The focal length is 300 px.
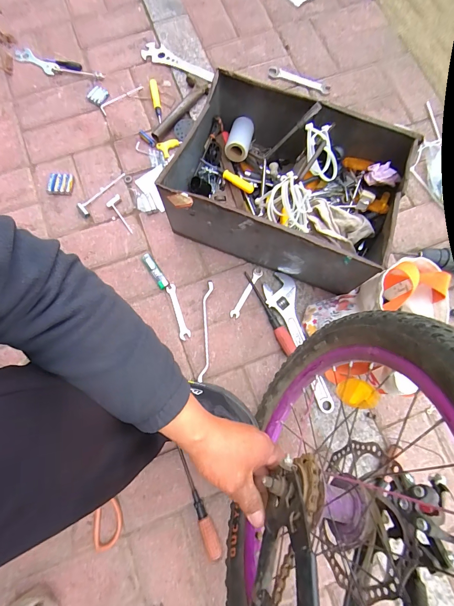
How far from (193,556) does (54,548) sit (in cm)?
24.8

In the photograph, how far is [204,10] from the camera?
80.4 centimetres

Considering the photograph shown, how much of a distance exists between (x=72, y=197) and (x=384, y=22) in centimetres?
91.7

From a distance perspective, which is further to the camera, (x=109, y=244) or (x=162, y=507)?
(x=109, y=244)

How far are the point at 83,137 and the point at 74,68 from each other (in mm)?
187

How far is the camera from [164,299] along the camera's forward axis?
631 millimetres

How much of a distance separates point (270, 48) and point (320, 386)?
815 millimetres

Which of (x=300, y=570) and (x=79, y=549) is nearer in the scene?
(x=300, y=570)

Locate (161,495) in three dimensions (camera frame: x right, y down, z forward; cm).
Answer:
(-12.1, 35.7, 55.4)

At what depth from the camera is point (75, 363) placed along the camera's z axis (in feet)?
0.920

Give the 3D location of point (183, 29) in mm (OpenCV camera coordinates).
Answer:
(-117, -729, 798)

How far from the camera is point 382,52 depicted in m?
0.762

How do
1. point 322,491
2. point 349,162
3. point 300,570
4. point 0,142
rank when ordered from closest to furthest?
point 300,570
point 322,491
point 349,162
point 0,142

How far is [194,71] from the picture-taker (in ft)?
2.557

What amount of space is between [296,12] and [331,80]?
0.765 ft

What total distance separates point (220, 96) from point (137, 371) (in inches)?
22.66

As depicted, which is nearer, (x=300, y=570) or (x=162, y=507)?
(x=300, y=570)

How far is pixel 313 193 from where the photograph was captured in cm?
62.5

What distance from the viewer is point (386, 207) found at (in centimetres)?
59.6

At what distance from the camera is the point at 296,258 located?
0.541 meters

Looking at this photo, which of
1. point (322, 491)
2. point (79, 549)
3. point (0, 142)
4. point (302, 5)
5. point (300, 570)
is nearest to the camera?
point (300, 570)

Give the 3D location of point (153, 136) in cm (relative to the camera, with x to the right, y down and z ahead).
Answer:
(-17.3, -39.2, 70.6)

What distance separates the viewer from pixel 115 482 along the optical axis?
313mm
